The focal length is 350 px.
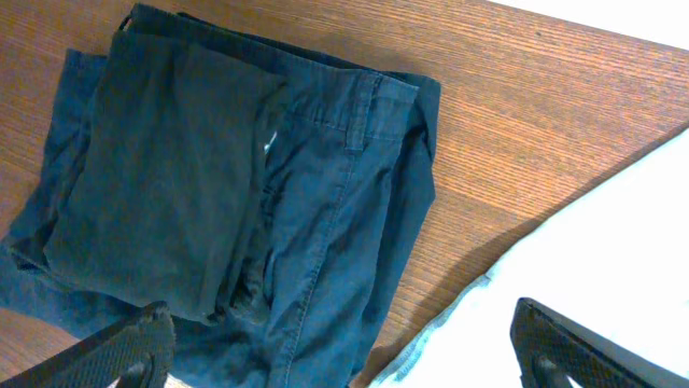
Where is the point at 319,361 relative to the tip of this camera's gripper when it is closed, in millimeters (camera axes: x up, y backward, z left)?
(-66, -114, 16)

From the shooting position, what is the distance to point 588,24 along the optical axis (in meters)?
0.255

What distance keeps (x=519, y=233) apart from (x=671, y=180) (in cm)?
10.7

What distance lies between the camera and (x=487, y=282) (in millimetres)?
240

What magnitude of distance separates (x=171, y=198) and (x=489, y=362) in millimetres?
238

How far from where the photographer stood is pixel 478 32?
26.4 centimetres

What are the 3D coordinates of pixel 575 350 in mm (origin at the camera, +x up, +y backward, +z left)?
(-32, -70, -46)

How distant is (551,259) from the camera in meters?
0.241

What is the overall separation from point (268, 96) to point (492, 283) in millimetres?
192

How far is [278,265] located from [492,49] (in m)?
0.221

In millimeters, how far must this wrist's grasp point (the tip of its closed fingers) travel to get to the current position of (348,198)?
131

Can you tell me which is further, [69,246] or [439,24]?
[439,24]

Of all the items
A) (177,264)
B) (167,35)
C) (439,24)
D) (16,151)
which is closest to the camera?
(177,264)

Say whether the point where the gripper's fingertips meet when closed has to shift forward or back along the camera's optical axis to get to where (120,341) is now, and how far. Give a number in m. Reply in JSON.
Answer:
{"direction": "back", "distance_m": 0.022}

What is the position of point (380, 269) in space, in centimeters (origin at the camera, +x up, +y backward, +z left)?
(-5.0, -23.3, -2.2)

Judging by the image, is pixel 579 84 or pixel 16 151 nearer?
pixel 579 84

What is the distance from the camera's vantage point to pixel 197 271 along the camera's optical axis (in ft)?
0.668

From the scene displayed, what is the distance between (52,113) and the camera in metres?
0.285

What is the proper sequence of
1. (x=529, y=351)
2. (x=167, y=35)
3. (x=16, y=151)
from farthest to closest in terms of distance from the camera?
(x=16, y=151), (x=167, y=35), (x=529, y=351)

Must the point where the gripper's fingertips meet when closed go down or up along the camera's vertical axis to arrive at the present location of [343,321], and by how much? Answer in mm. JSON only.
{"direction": "down", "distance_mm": 45}

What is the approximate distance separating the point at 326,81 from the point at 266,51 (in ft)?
0.167

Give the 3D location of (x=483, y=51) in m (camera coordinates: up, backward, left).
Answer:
(0.108, -0.262, -0.103)

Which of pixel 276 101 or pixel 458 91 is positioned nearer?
pixel 276 101

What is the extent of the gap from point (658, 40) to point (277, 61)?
271 millimetres

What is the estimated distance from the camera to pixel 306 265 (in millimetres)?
218

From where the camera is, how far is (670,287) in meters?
0.232

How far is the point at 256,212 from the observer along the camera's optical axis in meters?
0.218
